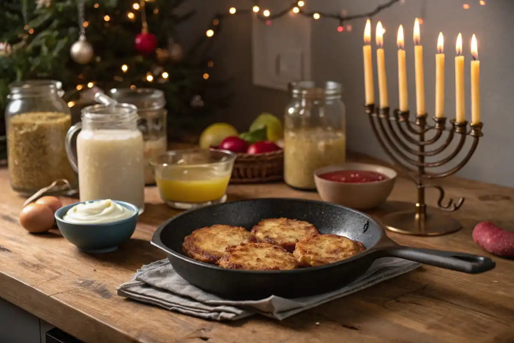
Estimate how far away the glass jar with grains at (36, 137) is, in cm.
159.3
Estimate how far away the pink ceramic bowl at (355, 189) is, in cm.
150.2
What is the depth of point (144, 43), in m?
1.843
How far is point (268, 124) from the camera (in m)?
1.804
